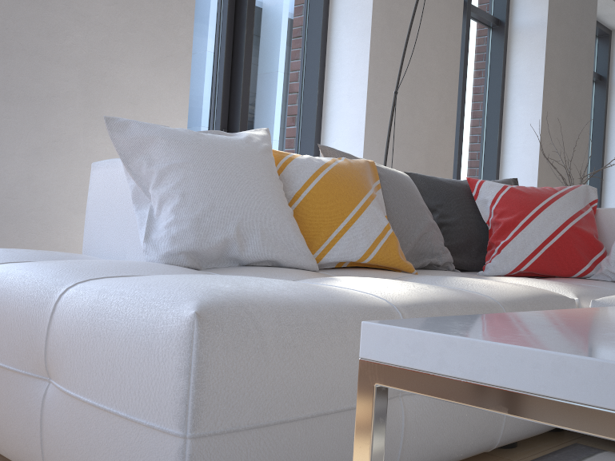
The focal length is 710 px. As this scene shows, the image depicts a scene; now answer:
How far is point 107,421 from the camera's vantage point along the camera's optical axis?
42.4 inches

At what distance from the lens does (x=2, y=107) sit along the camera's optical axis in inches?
102

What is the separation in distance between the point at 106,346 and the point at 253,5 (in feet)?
10.5

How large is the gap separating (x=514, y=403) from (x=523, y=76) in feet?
19.4

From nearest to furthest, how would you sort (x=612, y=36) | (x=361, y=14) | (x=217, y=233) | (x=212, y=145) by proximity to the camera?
(x=217, y=233) → (x=212, y=145) → (x=361, y=14) → (x=612, y=36)

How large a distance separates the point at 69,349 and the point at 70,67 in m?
1.90

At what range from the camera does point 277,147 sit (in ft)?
14.2

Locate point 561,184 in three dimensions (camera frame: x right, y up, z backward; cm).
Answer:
(218, 40, -623)

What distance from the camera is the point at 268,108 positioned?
4251 mm

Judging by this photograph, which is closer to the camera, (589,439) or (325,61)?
(589,439)

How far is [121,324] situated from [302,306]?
0.29 metres

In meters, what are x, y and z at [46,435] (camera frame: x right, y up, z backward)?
(-0.46, -0.36, -1.23)

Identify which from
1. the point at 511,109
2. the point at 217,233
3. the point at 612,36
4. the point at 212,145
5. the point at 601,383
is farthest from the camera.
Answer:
the point at 612,36

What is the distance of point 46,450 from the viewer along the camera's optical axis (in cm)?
123

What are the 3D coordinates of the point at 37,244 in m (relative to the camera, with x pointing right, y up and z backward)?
(-1.05, -0.06, -2.71)

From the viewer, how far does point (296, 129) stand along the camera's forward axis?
4434 millimetres

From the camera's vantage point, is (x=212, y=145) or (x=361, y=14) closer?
(x=212, y=145)

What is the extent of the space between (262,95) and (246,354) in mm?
3328

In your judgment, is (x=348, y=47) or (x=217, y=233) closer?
(x=217, y=233)

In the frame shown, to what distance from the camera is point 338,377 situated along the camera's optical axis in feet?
3.89

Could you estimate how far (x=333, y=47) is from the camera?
439 centimetres

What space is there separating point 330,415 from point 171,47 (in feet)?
7.76

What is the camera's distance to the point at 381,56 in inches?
169
